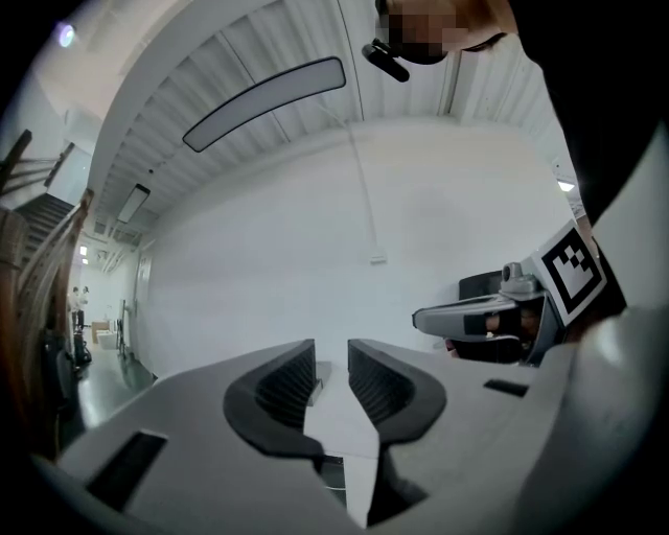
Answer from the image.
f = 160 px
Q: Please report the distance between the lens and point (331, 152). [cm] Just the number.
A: 122.2
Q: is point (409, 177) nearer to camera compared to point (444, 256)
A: No.
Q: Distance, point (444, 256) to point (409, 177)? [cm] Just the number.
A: 60.2
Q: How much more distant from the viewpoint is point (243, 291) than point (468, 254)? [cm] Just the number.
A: 38.5
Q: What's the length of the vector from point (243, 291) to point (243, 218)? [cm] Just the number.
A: 70.4
